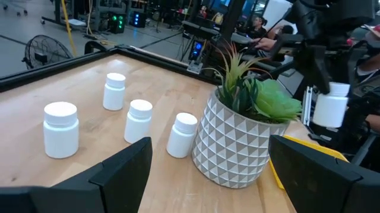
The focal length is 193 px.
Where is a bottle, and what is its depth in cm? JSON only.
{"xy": [330, 106], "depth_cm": 30.7}
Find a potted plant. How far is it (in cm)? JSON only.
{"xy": [238, 139], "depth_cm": 26.4}
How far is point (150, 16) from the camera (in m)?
4.735
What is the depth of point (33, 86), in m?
0.393
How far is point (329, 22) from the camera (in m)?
0.303
